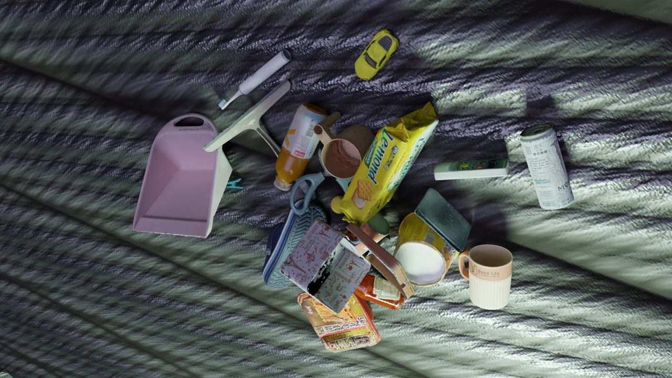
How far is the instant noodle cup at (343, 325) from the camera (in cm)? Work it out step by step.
Opposite edges: (297, 296), (379, 341)
Physical size ~ 22.8 cm
Size in pixels = sqrt((379 - 297)**2 + (341 - 296)**2) = 94 px
Focal length ~ 480 px
Depth = focal length * physical size / size in pixels = 480 * 22.8 / 94 = 116.4 cm
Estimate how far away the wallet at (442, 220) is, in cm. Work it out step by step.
Opposite edges: (422, 198), (467, 239)
Physical size ~ 12.1 cm
Size in pixels = sqrt((467 - 422)**2 + (239 - 198)**2) = 61 px
Depth = focal length * physical size / size in pixels = 480 * 12.1 / 61 = 95.2 cm
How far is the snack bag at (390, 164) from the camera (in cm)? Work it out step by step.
Opposite edges: (429, 102), (349, 221)
Physical size ~ 27.5 cm
Size in pixels = sqrt((429 - 349)**2 + (221 - 102)**2) = 143 px
Depth = focal length * physical size / size in pixels = 480 * 27.5 / 143 = 92.3 cm
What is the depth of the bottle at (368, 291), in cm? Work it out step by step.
Opposite edges: (358, 285), (404, 301)
Physical size ~ 11.0 cm
Size in pixels = sqrt((404 - 358)**2 + (301 - 285)**2) = 49 px
Depth = focal length * physical size / size in pixels = 480 * 11.0 / 49 = 107.8 cm
